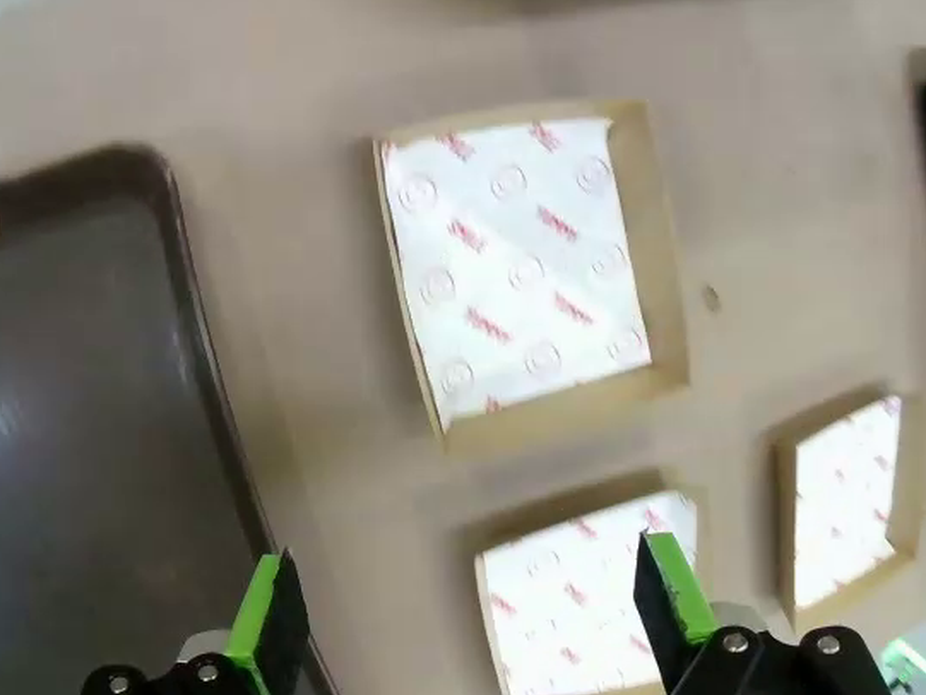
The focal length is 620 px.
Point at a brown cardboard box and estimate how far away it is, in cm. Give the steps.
Location: (587, 404)
Opposite edges: (505, 109), (572, 431)
Size in the image = sqrt((572 - 505)^2 + (431 - 109)^2) = 329 px
Physical size: about 15.9 cm
Depth = focal length * physical size / size in the image = 620 * 15.9 / 329 = 30.0 cm
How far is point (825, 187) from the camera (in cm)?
34.5
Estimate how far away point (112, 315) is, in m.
0.255
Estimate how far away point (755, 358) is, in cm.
34.8
